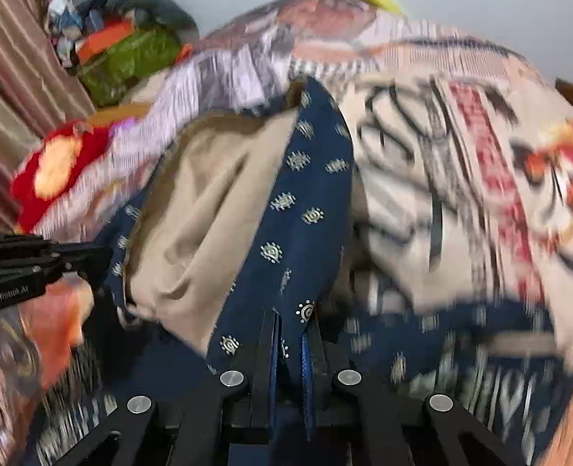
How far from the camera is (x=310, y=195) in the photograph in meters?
0.157

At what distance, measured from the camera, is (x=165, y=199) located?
22.3 centimetres

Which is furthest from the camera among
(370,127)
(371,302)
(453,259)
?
(370,127)

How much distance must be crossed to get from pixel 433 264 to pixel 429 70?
266 millimetres

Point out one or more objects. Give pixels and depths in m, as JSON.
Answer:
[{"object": "green bag", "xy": [127, 56], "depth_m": 1.148}, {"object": "red cushion", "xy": [59, 174], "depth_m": 0.488}]

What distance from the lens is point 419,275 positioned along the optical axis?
0.634 ft

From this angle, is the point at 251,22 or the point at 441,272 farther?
the point at 251,22

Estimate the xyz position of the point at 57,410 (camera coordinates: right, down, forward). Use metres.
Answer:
(-0.271, 0.208, 0.230)

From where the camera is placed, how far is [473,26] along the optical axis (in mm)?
819

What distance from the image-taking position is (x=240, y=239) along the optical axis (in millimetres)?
179

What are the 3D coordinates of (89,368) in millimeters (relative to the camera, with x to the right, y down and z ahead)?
(-230, 157, 269)

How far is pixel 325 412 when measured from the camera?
0.218ft

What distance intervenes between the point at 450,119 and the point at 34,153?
82.3 cm

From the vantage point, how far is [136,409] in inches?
2.40

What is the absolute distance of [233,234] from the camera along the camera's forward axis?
7.09 inches

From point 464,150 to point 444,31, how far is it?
31.4 cm

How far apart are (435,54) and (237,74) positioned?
12.51 inches

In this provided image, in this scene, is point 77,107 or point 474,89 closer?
point 474,89
